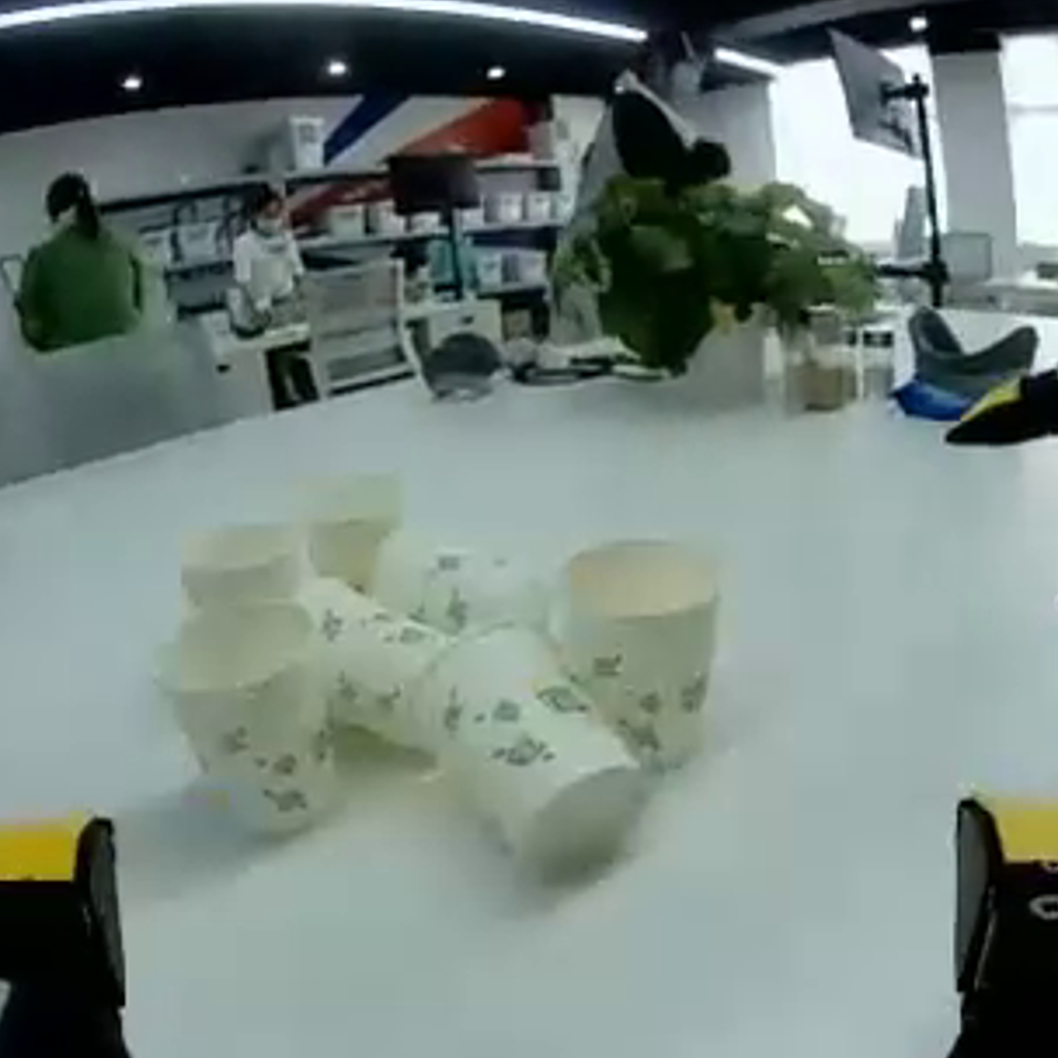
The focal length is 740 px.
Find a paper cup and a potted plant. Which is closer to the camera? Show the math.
Paper cup: pixel (642, 596), depth ≈ 28.0 cm
Potted plant: pixel (690, 266), depth ≈ 82.1 cm
Depths: 28.0 < 82.1
Answer: paper cup
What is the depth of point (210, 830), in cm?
27.4
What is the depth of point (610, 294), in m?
0.934
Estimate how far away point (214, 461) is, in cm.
93.4
